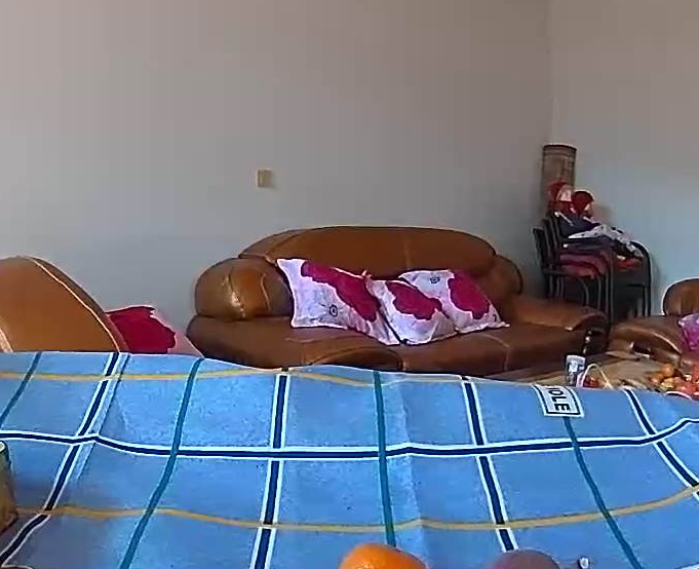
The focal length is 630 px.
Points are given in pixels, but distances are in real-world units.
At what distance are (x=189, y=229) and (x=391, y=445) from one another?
255.5cm

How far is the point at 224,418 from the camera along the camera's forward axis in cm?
46.8

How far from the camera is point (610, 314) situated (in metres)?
3.685

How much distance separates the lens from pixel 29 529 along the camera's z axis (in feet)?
1.118

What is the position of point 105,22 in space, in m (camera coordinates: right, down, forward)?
(-1.006, -1.218, 2.509)

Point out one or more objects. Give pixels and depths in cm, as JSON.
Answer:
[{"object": "tabletop", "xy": [500, 473], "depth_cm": 43.0}]

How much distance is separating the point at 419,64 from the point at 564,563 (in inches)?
146.31

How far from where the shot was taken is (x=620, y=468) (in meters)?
0.429

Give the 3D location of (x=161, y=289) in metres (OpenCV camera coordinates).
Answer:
(-0.852, 0.013, 2.797)

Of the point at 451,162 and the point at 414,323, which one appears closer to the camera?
the point at 414,323

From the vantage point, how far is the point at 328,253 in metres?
3.055

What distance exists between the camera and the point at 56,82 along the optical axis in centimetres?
240.2

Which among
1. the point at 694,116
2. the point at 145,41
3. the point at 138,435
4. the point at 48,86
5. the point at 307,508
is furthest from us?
the point at 694,116

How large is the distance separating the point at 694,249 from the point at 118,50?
355.0 cm

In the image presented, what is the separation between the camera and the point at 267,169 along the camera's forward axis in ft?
10.171

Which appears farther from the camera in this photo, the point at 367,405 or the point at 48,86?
the point at 48,86

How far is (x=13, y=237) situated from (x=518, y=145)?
3.390 metres

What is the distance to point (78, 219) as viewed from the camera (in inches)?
99.44
